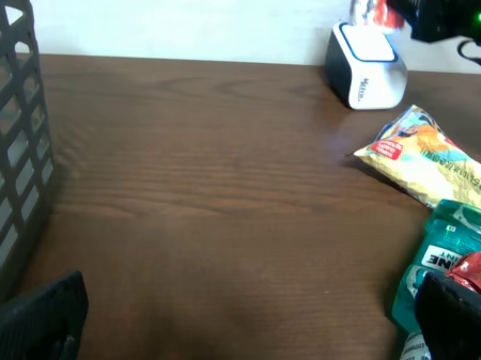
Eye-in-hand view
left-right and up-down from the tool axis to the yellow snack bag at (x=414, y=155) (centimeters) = 16.1 right, then 6.5 down
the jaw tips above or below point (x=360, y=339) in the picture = above
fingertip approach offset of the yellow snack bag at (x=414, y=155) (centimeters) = 23.8
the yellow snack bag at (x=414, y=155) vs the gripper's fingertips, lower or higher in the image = higher
